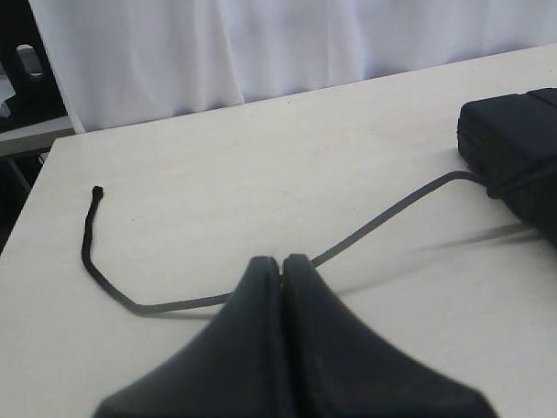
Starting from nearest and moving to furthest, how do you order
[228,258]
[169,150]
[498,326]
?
[498,326] → [228,258] → [169,150]

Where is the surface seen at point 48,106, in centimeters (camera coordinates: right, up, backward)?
(-36.6, 16.3, -71.6)

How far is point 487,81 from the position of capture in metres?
0.628

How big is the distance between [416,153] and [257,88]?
0.274m

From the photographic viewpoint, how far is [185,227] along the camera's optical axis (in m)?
0.437

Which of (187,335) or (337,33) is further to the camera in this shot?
(337,33)

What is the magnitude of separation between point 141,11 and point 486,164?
43.5 cm

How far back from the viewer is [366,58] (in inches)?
26.78

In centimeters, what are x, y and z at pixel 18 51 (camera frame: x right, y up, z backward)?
(-38.4, 23.2, -66.3)

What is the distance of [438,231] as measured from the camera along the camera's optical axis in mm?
388

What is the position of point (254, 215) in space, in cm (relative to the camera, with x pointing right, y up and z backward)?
(-2.4, -0.7, -43.8)

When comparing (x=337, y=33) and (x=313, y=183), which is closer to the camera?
(x=313, y=183)

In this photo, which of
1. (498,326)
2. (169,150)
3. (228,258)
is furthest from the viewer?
(169,150)

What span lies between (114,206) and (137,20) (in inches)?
9.61

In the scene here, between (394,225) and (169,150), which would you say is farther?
(169,150)

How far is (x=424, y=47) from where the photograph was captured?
27.10 inches

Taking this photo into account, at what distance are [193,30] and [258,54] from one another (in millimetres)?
99

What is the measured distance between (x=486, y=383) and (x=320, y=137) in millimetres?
345

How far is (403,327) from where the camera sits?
31.4cm

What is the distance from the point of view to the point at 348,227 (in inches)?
15.98

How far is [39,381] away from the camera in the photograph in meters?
0.317

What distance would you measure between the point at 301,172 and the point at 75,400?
0.970 feet

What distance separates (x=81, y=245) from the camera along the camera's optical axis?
1.425ft
